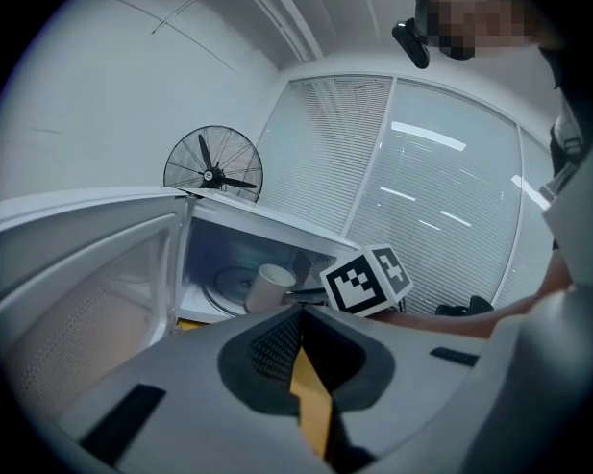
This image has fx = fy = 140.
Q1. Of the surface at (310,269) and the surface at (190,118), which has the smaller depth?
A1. That's the surface at (310,269).

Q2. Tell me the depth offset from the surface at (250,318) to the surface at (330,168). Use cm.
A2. 85.9 cm.

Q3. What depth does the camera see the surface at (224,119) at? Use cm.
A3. Approximately 103.5 cm.

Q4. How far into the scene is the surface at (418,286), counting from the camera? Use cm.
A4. Roughly 64.7 cm.

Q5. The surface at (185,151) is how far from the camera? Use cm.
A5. 82.1 cm from the camera.

